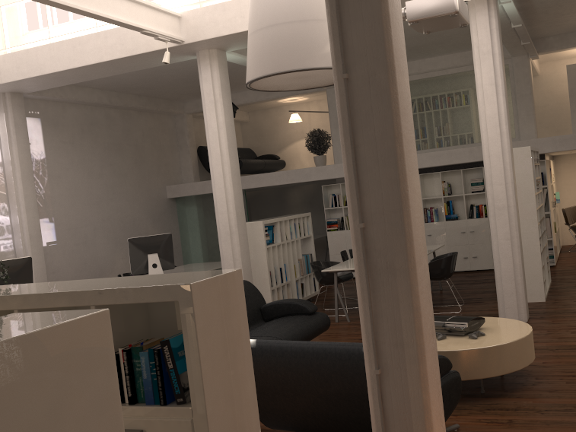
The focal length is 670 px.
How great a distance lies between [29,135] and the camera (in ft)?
48.2

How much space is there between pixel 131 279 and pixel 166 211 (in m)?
15.1

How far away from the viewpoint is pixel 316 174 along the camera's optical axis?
674 inches

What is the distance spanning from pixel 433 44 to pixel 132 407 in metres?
13.0

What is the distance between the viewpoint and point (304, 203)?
22583 mm

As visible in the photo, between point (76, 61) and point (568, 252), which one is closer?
point (76, 61)

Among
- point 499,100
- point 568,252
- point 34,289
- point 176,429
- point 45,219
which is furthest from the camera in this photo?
point 568,252

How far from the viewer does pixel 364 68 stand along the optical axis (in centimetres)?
422

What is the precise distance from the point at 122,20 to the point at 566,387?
7.55 metres

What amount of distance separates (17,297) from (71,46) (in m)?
9.22

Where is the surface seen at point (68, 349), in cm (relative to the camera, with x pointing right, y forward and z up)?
(-84, 265, -52)

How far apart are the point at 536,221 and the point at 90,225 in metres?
10.1

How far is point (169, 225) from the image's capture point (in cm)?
1900

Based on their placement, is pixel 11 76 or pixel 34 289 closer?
pixel 34 289

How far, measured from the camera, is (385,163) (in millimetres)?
4209

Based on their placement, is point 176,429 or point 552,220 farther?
point 552,220

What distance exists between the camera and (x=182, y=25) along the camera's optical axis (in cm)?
1122

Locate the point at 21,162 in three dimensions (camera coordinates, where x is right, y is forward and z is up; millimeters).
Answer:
(-5363, 13975, 1080)

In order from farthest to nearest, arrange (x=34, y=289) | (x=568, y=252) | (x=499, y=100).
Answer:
(x=568, y=252) → (x=499, y=100) → (x=34, y=289)

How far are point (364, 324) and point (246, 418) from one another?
996 millimetres

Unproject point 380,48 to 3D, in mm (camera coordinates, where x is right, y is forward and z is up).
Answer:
(576, 4166, 1039)

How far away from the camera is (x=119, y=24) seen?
32.4ft

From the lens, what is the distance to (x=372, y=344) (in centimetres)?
433
